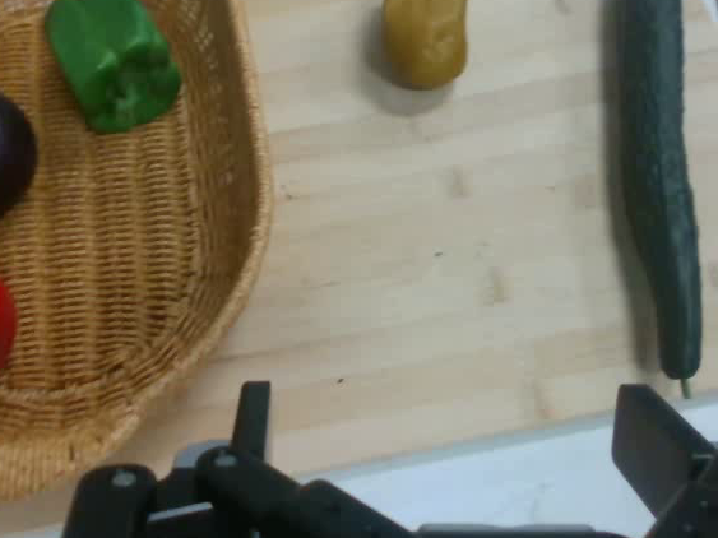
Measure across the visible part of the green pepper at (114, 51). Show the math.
Physical size ≈ 6.0 cm
Opposite edges: (65, 76), (159, 30)
Size in pixels = √((159 - 65)² + (76 - 30)²) = 105 px
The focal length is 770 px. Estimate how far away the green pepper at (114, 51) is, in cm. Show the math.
Depth = focal length × physical size / size in pixels = 770 × 6.0 / 105 = 44.0 cm
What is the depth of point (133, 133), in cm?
49.3
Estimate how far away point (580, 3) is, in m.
0.53
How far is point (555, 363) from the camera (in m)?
0.43
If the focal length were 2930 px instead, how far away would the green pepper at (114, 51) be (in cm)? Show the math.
Depth = focal length × physical size / size in pixels = 2930 × 6.0 / 105 = 167.4 cm
